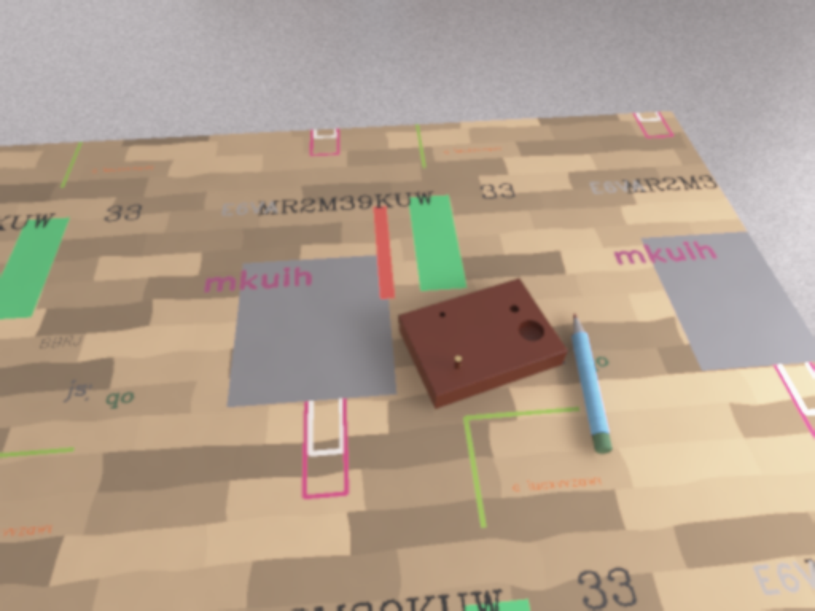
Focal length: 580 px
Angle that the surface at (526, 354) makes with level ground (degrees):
1
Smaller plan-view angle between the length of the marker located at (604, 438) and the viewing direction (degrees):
0
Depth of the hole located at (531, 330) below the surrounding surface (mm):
8
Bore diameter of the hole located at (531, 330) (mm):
19
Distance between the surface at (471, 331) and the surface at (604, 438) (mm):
113
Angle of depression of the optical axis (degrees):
52
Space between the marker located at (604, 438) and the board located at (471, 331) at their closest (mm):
9
